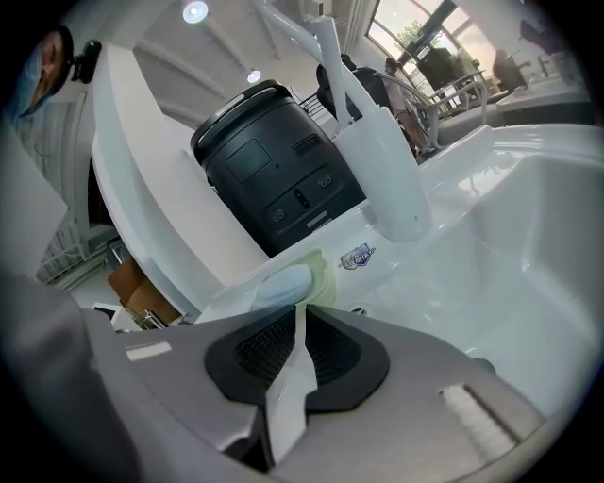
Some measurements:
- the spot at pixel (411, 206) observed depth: 10 centimetres
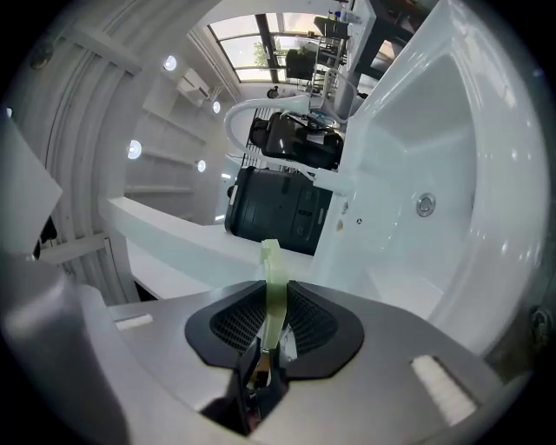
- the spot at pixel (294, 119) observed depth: 103 centimetres
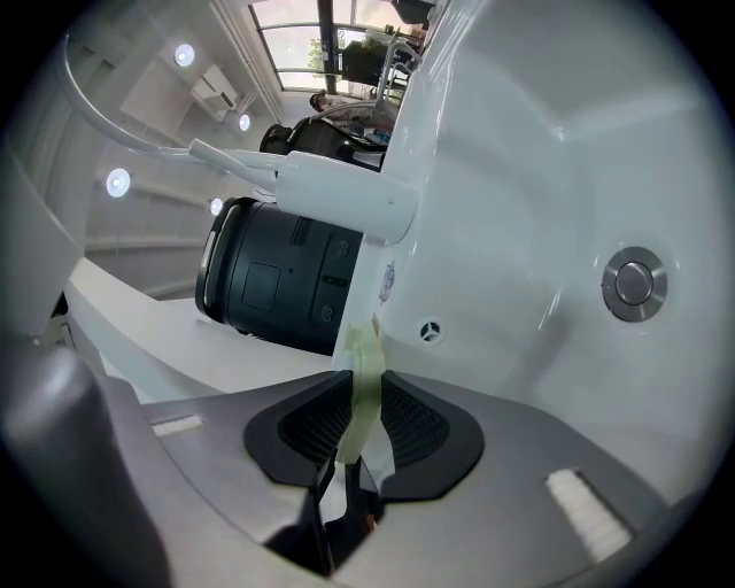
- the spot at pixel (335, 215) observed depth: 13 centimetres
